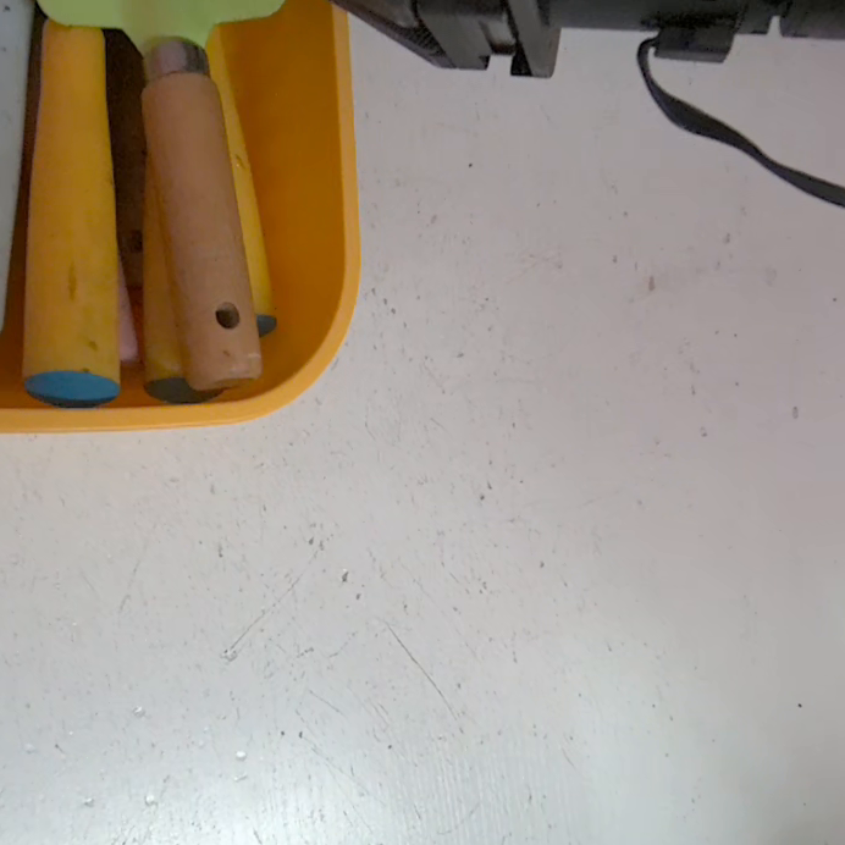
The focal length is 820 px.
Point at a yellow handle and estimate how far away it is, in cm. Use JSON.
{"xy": [67, 247], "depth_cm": 21.8}
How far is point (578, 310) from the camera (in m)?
0.383
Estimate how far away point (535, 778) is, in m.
0.375
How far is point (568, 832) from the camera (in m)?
0.384
